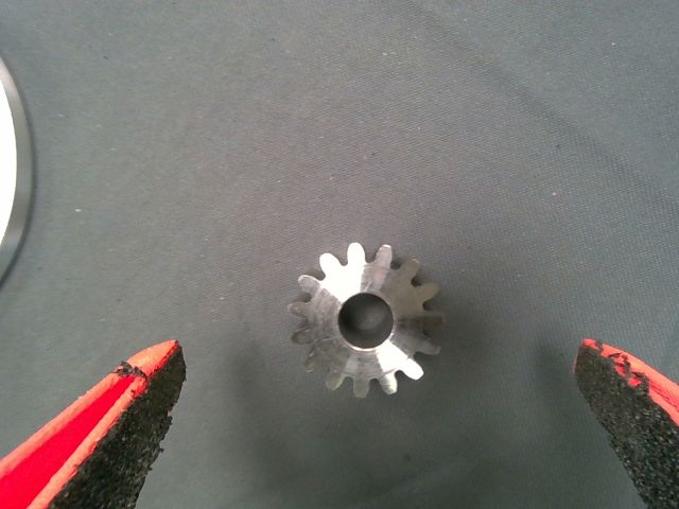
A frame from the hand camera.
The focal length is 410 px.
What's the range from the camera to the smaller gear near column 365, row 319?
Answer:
Its depth is about 12.1 cm.
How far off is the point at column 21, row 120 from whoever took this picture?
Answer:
The depth is 13.2 cm.
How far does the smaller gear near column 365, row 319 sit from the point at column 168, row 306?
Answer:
Estimated: 6.6 cm.
